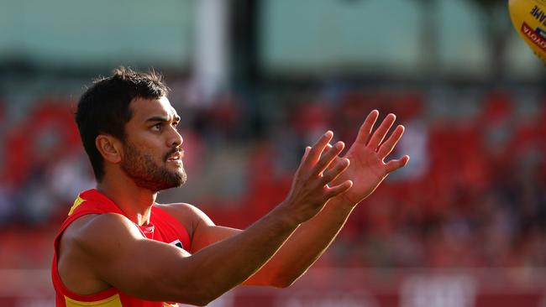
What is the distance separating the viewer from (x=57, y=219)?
88.1 feet

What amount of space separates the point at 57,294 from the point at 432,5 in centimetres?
3137

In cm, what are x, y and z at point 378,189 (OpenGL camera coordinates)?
(149, -50, -2873)

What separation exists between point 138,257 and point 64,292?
61 cm

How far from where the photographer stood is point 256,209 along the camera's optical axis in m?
28.9

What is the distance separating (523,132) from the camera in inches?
1221

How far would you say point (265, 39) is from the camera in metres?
38.5

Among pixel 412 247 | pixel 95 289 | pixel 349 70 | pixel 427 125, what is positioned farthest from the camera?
pixel 349 70

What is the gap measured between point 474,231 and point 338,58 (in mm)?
11065

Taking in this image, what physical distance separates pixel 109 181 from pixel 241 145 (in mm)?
23658

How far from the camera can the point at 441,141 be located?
31.3 metres

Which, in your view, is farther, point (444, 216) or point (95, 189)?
point (444, 216)

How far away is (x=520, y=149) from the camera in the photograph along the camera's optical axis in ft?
99.0

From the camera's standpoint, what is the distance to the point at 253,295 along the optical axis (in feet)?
70.4

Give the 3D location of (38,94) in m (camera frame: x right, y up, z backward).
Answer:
(-3.96, 1.00, -34.25)

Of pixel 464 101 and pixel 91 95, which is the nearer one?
pixel 91 95

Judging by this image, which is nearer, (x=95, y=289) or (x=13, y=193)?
(x=95, y=289)

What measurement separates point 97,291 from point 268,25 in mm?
30834

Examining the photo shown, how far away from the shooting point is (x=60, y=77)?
36.0 meters

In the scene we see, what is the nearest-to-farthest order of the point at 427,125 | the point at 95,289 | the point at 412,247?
the point at 95,289
the point at 412,247
the point at 427,125

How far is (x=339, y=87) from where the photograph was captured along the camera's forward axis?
34781 millimetres

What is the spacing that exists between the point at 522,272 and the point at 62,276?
16.9 metres

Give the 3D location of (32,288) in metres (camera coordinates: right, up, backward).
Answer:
(-2.51, -1.41, -21.20)
